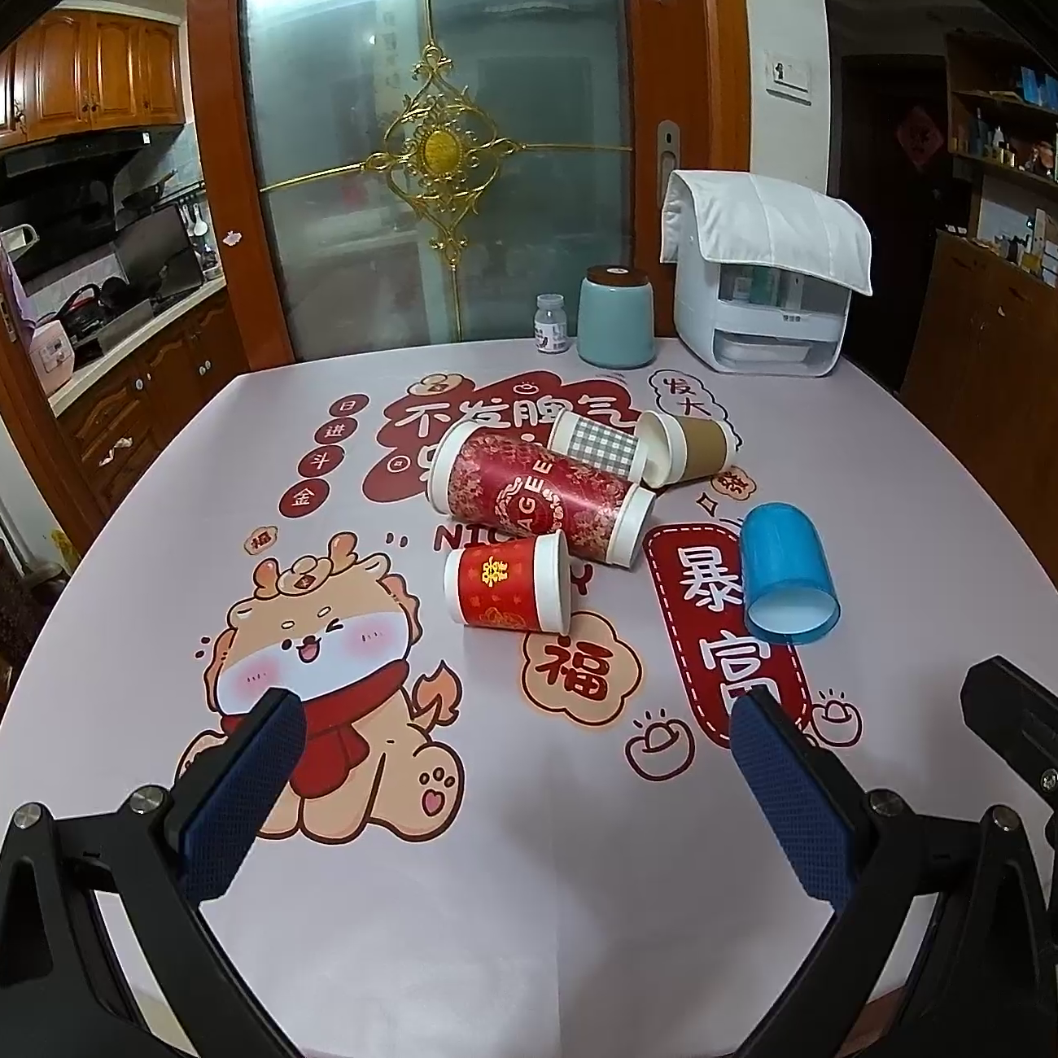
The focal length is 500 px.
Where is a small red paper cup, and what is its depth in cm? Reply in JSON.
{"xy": [513, 585], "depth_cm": 31.6}
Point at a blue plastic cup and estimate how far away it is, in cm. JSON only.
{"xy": [789, 592], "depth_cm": 31.0}
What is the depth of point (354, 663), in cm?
34.2
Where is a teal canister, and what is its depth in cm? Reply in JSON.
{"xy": [618, 336], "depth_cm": 63.8}
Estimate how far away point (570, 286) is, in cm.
76.8
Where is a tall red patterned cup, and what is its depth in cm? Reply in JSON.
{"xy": [496, 479], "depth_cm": 38.0}
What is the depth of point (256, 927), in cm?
20.3
